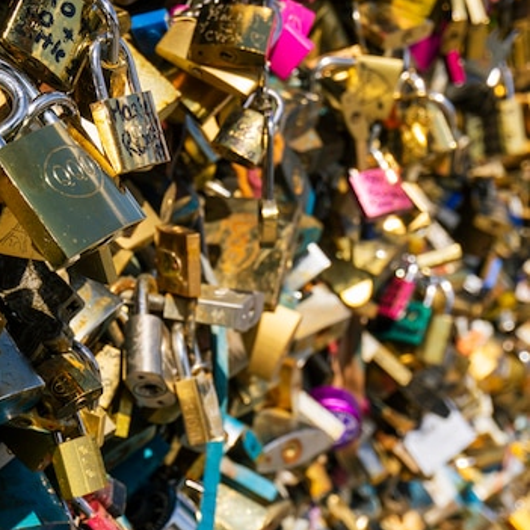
Which is the more distant of the teal padlock at (411, 320) and the padlock at (47, 180)?
=> teal padlock
